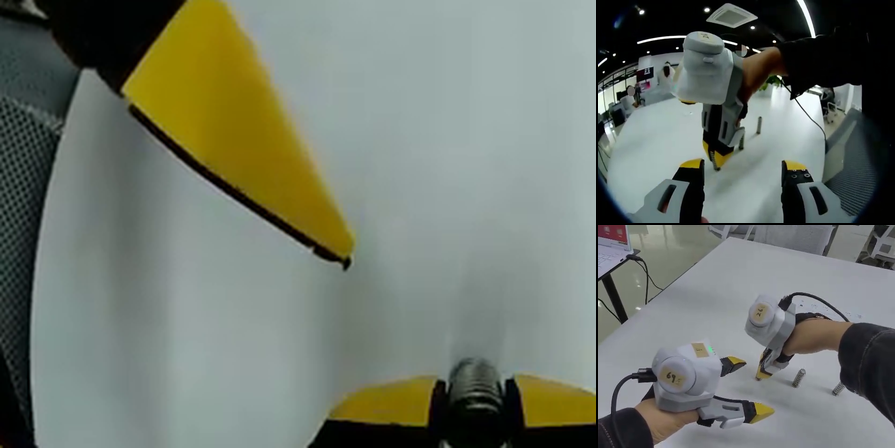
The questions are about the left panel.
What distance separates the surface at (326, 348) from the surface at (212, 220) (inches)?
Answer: approx. 2.5 inches
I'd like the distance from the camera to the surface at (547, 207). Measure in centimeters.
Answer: approx. 13.6 centimeters
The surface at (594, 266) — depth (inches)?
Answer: approx. 5.0 inches
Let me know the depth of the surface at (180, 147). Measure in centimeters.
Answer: approx. 7.7 centimeters
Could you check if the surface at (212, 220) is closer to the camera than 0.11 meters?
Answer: no
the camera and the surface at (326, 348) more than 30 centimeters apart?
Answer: no
